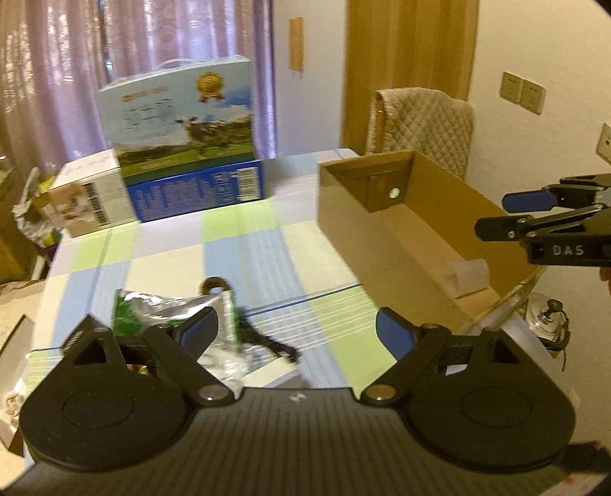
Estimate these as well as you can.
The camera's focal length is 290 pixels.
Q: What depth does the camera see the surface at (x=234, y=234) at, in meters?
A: I'd estimate 0.513 meters.
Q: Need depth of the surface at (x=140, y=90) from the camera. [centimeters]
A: 37.8 centimeters.
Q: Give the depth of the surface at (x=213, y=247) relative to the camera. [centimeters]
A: Roughly 48.9 centimeters.
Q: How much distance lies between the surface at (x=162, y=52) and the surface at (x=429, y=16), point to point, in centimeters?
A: Looks like 119.4 centimeters.
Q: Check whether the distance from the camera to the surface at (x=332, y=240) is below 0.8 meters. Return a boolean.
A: True
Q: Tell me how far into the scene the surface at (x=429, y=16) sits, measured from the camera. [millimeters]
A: I'd estimate 572 millimeters.
